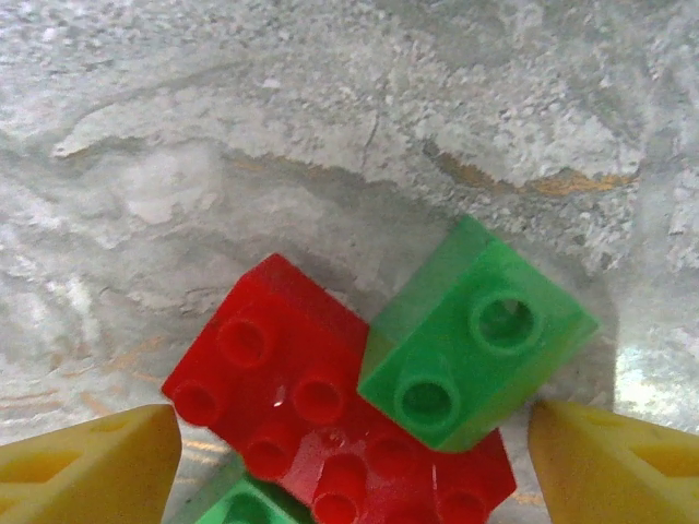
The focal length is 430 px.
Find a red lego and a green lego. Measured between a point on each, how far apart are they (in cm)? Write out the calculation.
Red lego: at (306, 409), depth ~ 7.4 cm
Green lego: at (475, 349), depth ~ 6.2 cm
Gap across the image ~ 2.9 cm
Depth gap = 7.4 - 6.2 = 1.2 cm
Straight-line distance = sqrt(gap across the image**2 + depth gap**2) = sqrt(2.9**2 + 1.2**2) = 3.1 cm
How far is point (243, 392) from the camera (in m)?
0.078
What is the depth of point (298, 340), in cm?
7.4
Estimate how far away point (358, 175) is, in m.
0.086
